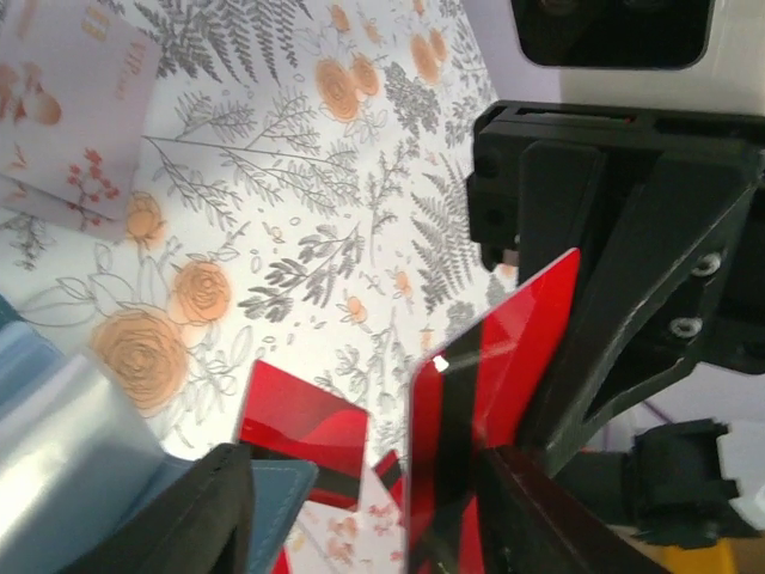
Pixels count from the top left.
What is the Euclidean distance from the gripper fingertips to the floral cloth at <293, 260>? -> 18.4 centimeters from the fingertips.
How much do the fingers need to go left or right to get in line with the red card at <304, 425>? -> Just about 2.9 centimeters left.
Quick one: depth of the white VIP card at <54, 120>? -> Depth: 18.3 centimeters.
In the wrist camera image, what side-to-side and up-down translation aligns the tool tip with the white VIP card at <54, 120>? -> Move 11.1 centimeters left and 4.8 centimeters up to align with the white VIP card at <54, 120>.
How far does the hand need to go straight ahead to be even with the red card at <304, 425>? -> About 12.8 centimeters along the axis.
